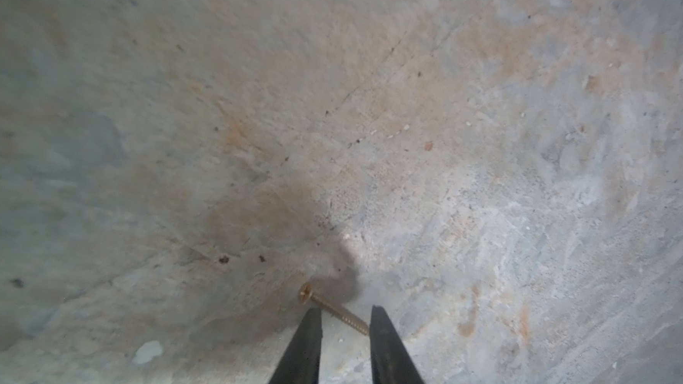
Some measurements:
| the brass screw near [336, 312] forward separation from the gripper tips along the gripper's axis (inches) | 0.4 |
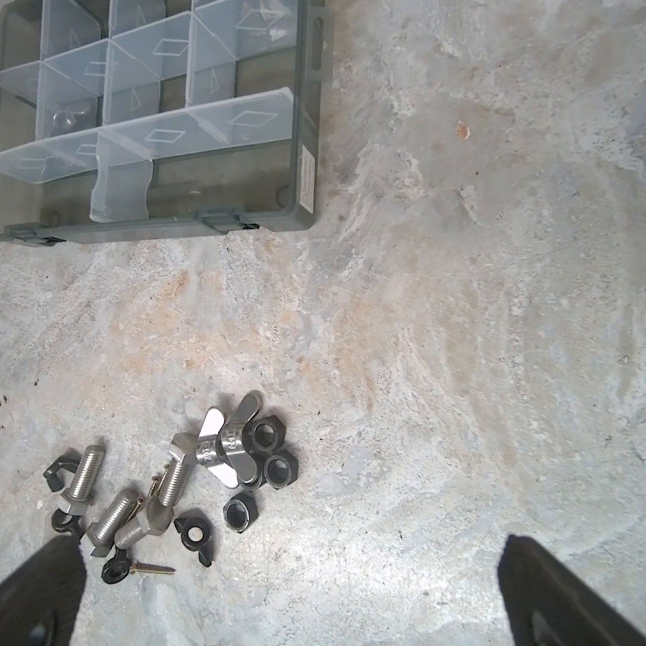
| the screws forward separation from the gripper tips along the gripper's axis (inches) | 6.9 |
